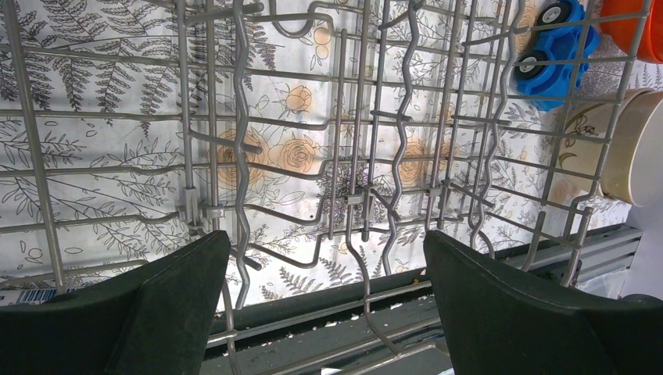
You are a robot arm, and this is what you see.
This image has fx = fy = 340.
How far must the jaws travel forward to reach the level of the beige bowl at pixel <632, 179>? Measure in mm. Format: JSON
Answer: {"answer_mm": 126}
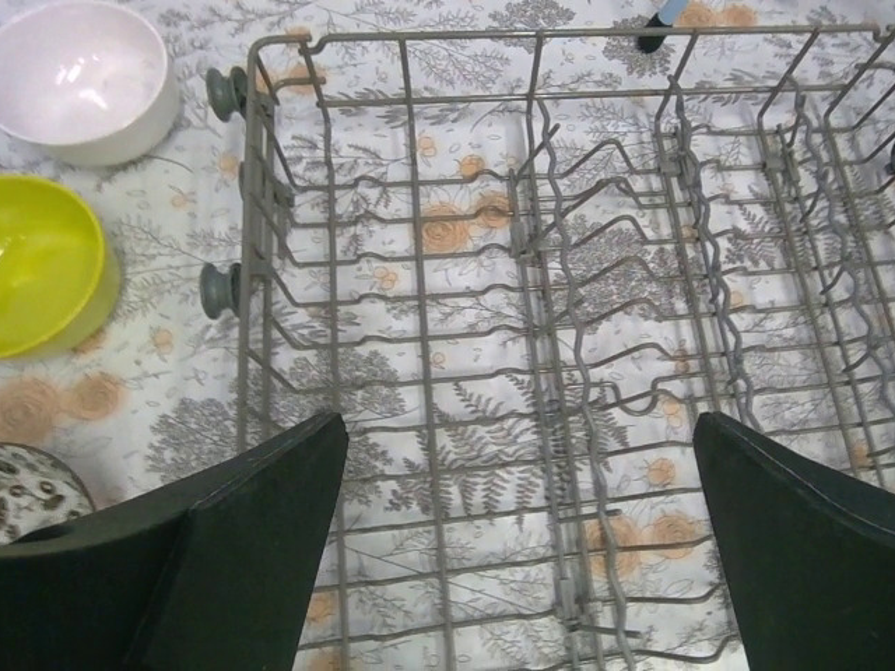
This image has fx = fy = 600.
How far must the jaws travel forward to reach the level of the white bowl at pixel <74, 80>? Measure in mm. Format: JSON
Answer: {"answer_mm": 312}
